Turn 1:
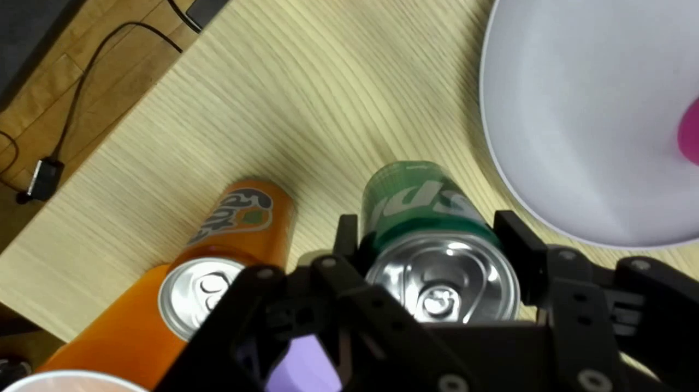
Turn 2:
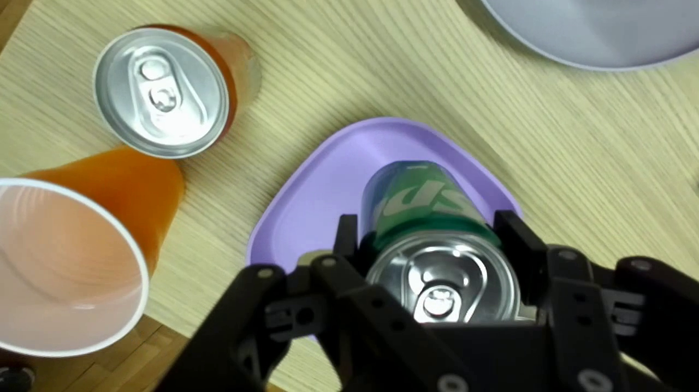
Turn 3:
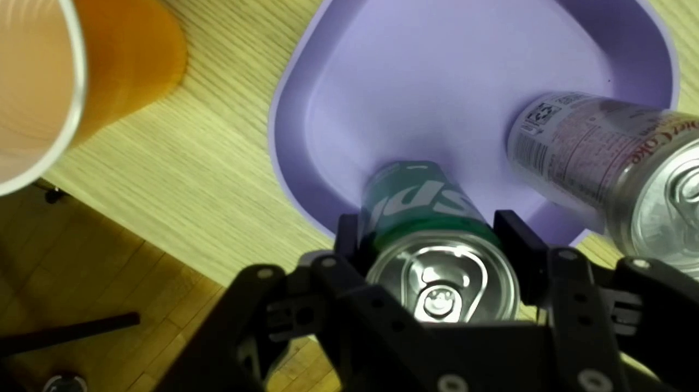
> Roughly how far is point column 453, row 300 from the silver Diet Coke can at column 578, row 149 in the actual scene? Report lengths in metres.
About 0.083 m apart.
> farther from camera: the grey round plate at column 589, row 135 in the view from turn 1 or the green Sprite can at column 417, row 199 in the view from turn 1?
The grey round plate, by depth.
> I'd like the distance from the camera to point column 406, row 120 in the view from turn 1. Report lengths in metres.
Roughly 0.266 m from the viewpoint.
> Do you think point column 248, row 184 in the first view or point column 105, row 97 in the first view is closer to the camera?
Point column 248, row 184 in the first view, it seems.
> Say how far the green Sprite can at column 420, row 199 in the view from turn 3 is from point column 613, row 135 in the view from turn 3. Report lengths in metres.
I'd say 0.075 m.
